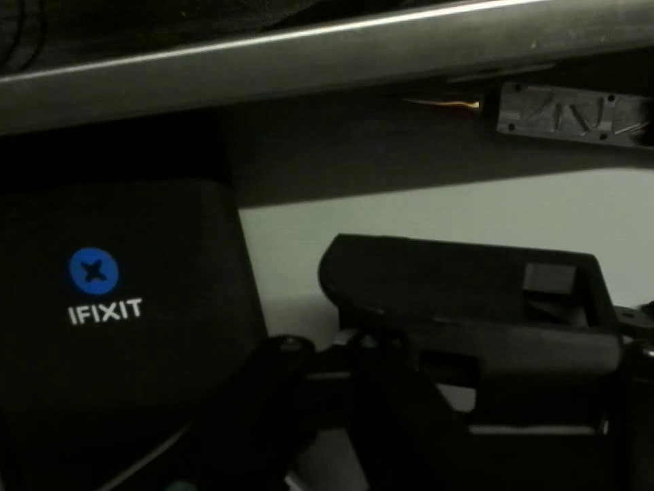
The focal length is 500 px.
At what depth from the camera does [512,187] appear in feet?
0.713

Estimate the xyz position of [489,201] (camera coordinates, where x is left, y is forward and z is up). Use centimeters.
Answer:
(-7.3, 22.0, 2.0)

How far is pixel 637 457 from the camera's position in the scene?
0.074 metres

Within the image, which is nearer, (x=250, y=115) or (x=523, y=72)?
(x=523, y=72)

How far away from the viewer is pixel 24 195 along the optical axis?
223 mm

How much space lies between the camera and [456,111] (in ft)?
0.696

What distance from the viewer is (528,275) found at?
0.142 meters

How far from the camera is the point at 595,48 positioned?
139 mm

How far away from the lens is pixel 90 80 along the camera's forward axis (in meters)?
0.165

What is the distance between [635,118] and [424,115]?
0.282ft

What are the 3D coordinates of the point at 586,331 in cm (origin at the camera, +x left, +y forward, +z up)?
(-6.2, 11.4, -2.1)

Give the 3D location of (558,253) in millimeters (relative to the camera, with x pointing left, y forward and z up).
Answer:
(-69, 145, -2)

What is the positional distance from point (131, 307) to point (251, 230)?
0.206ft

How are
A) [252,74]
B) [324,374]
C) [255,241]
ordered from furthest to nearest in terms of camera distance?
[255,241] > [252,74] > [324,374]

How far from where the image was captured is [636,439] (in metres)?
0.080

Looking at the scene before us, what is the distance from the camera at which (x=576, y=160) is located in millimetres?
210

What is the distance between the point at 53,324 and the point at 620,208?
10.18 inches

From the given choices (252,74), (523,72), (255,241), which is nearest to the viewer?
(252,74)

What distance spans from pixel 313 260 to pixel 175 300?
0.064m

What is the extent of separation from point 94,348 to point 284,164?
120mm

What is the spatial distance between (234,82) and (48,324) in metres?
0.152

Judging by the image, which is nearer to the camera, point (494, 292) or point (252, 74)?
point (494, 292)

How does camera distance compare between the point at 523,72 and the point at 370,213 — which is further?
the point at 370,213
